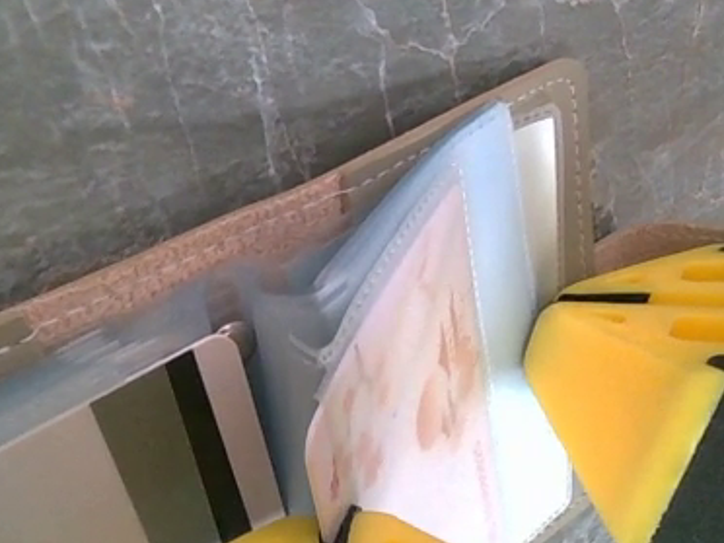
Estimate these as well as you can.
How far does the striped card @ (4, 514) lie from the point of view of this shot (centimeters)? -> 7.9 cm
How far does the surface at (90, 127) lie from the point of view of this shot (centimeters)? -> 8.8 cm
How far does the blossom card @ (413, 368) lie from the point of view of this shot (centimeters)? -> 11.4 cm
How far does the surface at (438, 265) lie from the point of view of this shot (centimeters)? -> 11.6 cm
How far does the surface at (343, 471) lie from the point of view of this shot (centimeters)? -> 9.6 cm
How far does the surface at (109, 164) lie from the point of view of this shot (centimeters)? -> 9.0 cm
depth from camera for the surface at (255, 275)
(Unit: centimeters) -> 10.3 cm
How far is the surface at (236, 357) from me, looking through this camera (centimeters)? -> 9.6 cm
